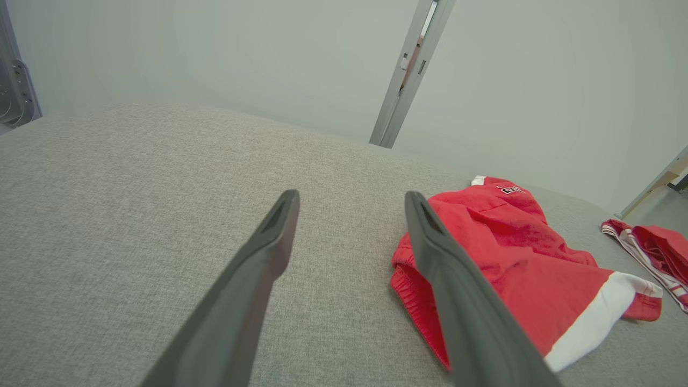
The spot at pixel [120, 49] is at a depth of 64cm.
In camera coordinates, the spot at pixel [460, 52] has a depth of 66cm.
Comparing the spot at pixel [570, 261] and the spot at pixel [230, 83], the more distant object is the spot at pixel [230, 83].
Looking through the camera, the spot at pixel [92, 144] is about 27cm away.
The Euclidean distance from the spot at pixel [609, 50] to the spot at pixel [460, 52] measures 41cm.
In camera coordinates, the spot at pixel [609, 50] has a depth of 66cm.
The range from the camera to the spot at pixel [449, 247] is 8cm.
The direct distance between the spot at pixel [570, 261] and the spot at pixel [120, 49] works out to 99cm.
